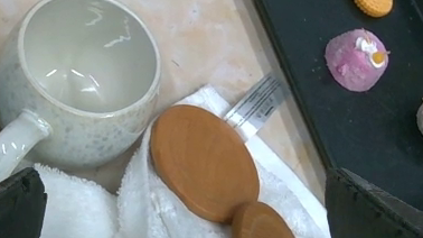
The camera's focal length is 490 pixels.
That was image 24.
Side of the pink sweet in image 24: right.
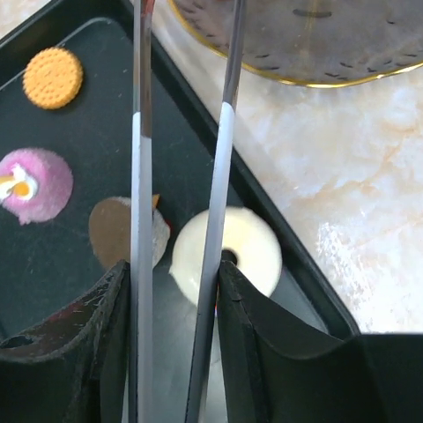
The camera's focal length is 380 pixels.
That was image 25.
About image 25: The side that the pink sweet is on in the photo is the left.
